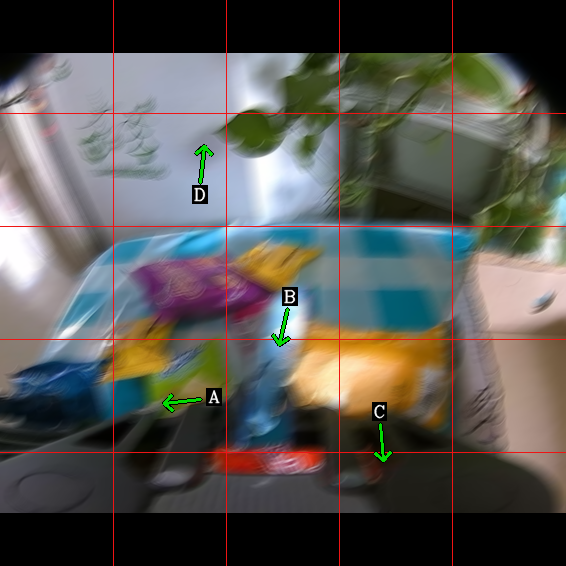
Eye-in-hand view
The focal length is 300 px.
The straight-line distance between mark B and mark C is 7 cm.
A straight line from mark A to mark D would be 29 cm long.
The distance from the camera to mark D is 33 cm.
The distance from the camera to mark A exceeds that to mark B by 6 cm.
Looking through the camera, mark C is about 6 cm away.
